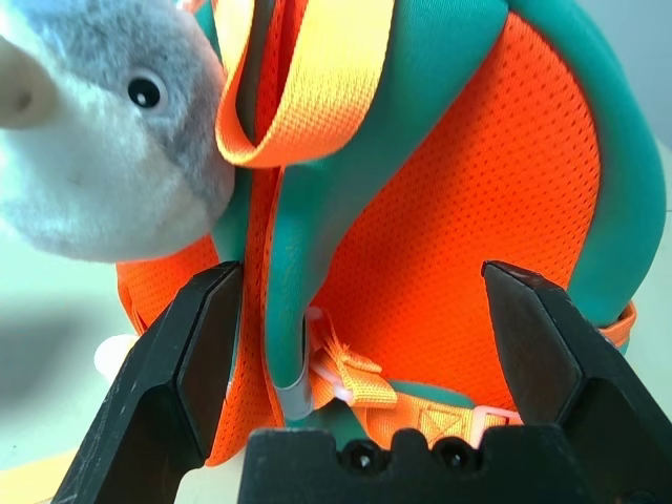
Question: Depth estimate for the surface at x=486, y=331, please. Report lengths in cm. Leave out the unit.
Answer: 16.1

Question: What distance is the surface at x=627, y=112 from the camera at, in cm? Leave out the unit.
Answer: 12.1

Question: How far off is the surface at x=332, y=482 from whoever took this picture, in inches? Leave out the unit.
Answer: 2.2

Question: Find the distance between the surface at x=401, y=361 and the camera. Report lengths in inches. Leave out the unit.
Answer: 6.8

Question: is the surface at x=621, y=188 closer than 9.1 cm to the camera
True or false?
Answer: false

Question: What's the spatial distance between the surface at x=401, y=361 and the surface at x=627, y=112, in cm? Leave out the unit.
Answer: 11.7

